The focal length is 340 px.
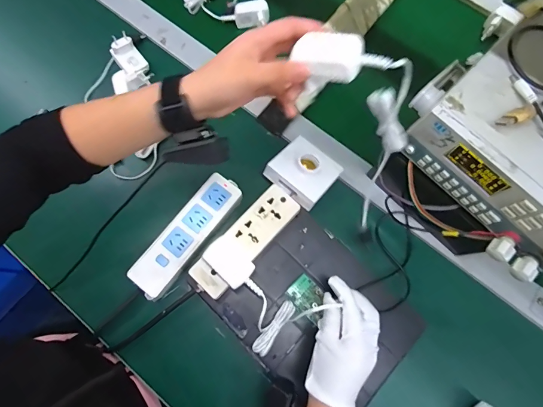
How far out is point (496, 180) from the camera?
1.188 feet

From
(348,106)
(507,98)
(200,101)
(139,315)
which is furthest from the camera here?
(348,106)

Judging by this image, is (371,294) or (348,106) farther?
(348,106)

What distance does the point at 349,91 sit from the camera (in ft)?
1.939

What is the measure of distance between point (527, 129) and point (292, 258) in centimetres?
30.7

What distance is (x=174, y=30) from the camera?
23.73 inches

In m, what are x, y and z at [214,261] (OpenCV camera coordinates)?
(-0.071, 0.070, 0.421)

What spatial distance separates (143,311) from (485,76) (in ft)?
1.656

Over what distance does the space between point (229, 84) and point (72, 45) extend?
76.4 centimetres

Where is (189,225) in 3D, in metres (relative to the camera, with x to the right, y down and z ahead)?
(-0.117, 0.030, 0.485)

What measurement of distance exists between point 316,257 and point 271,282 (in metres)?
0.073

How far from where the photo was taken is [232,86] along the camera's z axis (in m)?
0.310

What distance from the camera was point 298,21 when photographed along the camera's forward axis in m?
0.310

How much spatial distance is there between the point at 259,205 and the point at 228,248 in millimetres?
80

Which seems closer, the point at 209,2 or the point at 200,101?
the point at 200,101

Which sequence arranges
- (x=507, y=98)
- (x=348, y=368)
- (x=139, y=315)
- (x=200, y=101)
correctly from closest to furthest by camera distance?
(x=200, y=101)
(x=507, y=98)
(x=348, y=368)
(x=139, y=315)

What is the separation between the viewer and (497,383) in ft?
1.827

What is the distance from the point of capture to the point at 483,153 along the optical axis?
34.8cm

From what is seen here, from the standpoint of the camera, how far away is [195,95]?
0.321m

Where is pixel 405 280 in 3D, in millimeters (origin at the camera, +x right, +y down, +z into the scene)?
(187, 108, 497)

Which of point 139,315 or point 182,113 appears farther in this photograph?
point 139,315

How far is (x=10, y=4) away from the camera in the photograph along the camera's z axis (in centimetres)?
72.2

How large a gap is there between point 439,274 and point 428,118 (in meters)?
0.448
